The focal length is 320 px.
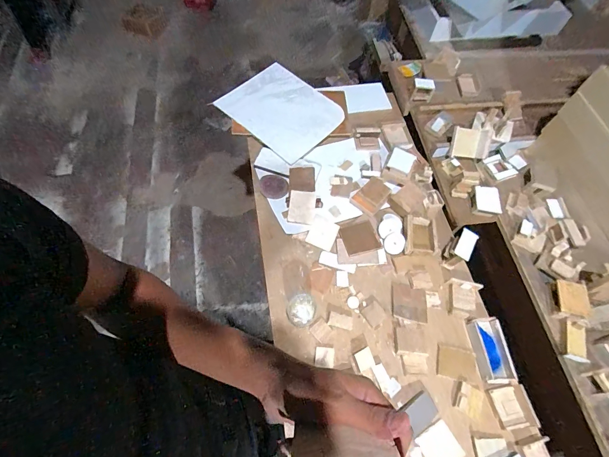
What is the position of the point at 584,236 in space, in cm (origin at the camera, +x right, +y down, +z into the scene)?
(72.6, 2.0, 82.0)

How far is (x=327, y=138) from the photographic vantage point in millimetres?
968

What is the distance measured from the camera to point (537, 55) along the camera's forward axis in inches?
44.85

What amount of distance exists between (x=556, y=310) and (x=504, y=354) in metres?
0.170

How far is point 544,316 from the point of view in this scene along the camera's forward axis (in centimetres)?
75.7

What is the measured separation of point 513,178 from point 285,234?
0.677 meters

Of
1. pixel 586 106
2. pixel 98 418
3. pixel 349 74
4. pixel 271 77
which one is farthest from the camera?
pixel 349 74

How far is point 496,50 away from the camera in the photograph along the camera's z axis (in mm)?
1145

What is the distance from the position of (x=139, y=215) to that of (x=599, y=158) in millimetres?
1936

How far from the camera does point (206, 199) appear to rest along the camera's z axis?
179.2 centimetres

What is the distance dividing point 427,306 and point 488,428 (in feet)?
0.866

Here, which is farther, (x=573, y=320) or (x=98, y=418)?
(x=573, y=320)

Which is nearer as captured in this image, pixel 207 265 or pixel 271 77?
pixel 271 77

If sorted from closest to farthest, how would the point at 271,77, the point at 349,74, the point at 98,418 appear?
the point at 98,418 < the point at 271,77 < the point at 349,74

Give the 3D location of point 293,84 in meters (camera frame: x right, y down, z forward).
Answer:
(-0.036, -0.478, 1.050)

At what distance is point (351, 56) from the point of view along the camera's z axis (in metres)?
1.958

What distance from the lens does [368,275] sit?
2.611 feet

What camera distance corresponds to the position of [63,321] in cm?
33.7

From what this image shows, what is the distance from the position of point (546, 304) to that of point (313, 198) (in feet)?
2.052

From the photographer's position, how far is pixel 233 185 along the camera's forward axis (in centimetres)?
186.7

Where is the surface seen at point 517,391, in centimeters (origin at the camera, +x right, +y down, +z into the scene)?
(45.0, 34.5, 66.9)

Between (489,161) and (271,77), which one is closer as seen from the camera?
(489,161)

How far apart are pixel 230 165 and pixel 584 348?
174.1cm
